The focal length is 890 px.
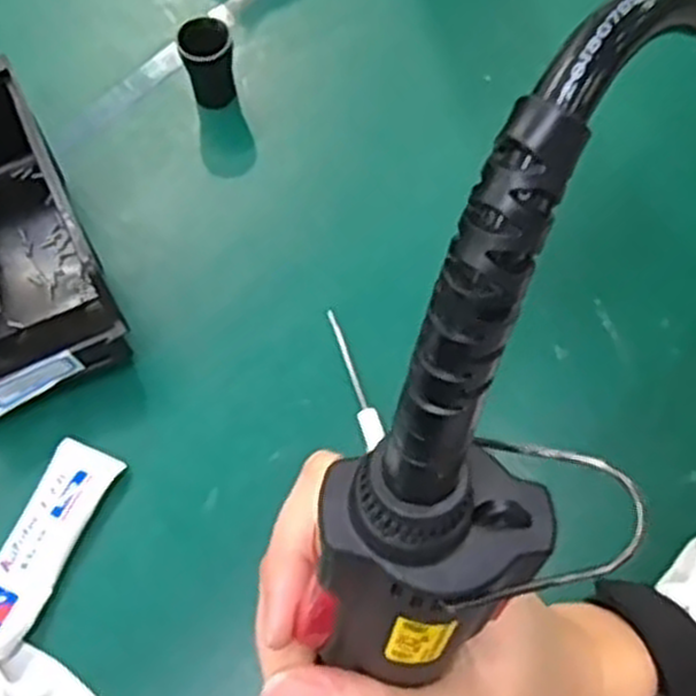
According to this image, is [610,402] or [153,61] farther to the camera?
[153,61]

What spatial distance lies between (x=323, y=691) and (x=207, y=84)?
1.443 feet

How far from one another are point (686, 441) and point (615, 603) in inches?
8.27

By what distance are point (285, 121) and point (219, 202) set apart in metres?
0.073

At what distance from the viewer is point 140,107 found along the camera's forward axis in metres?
0.560

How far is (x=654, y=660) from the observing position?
0.284 meters

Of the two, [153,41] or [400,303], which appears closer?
[400,303]

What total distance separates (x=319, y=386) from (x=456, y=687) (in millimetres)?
280

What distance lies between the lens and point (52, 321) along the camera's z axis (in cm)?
50.9

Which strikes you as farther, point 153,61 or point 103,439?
point 153,61

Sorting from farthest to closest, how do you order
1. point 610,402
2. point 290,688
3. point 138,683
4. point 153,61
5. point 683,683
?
1. point 153,61
2. point 610,402
3. point 138,683
4. point 683,683
5. point 290,688

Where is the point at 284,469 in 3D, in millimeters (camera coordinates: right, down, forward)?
(-34, 64, 476)

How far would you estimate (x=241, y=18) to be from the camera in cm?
59.5

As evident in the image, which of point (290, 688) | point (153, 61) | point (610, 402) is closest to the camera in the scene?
point (290, 688)

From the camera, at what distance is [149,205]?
0.540 meters

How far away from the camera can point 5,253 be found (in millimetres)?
521

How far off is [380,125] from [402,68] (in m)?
0.046

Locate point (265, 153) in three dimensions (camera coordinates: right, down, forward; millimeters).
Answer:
(-52, -122, 556)

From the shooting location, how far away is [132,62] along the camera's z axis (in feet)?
1.879

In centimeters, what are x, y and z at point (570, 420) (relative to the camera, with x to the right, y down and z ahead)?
(12.2, 4.0, 49.1)

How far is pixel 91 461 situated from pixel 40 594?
0.230 ft

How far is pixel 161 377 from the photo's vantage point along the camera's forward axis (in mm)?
498

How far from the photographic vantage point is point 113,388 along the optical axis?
19.40 inches
